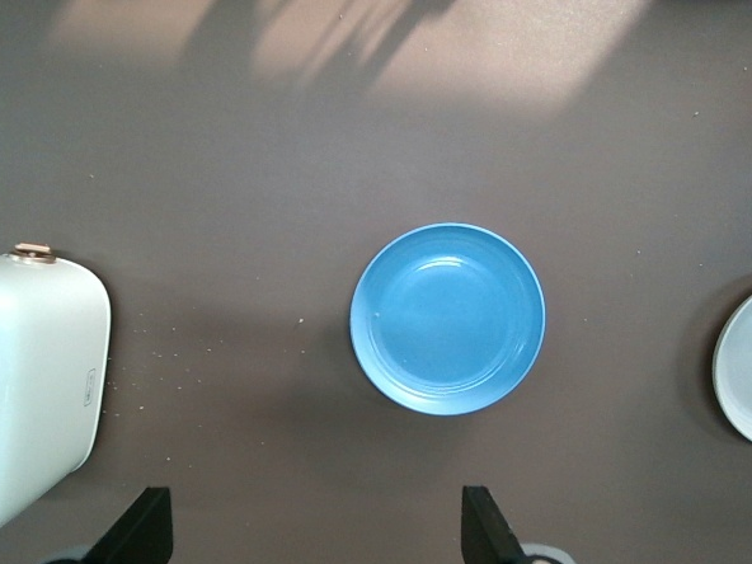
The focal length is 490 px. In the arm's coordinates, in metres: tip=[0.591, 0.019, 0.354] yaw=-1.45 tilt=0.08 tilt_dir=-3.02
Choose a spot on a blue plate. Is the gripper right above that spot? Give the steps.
Blue plate: at (449, 308)
Going straight down, the gripper lands at: (339, 310)
Error right in the picture: about 0.115 m
Error up in the picture: about 0.001 m
Picture right, in the arm's axes = (cos(yaw), sin(yaw)) = (cos(-1.45), sin(-1.45)) = (0.121, -0.993)
Picture up, in the arm's axes = (-sin(yaw), cos(yaw)) = (0.993, 0.121)
Move = error right * picture right + error up * picture up = 0.115 * (0.121, -0.993) + 0.001 * (0.993, 0.121) = (0.015, -0.114) m
New position = tip + move = (0.591, 0.019) + (0.015, -0.114) = (0.606, -0.095) m
Length of the move = sqrt(0.015^2 + (-0.114)^2) = 0.115 m
Lined up (within 0.02 m)? 0.115 >= 0.02, so no
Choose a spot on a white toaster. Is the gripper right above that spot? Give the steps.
White toaster: at (24, 314)
Going straight down, the gripper lands at: (339, 310)
Error right in the picture: about -0.236 m
Error up in the picture: about 0.028 m
Picture right, in the arm's axes = (cos(yaw), sin(yaw)) = (cos(-1.45), sin(-1.45)) = (0.121, -0.993)
Picture up, in the arm's axes = (-sin(yaw), cos(yaw)) = (0.993, 0.121)
Move = error right * picture right + error up * picture up = -0.236 * (0.121, -0.993) + 0.028 * (0.993, 0.121) = (-0.001, 0.238) m
New position = tip + move = (0.591, 0.019) + (-0.001, 0.238) = (0.590, 0.257) m
Length of the move = sqrt((-0.001)^2 + 0.238^2) = 0.238 m
Lined up (within 0.02 m)? 0.238 >= 0.02, so no
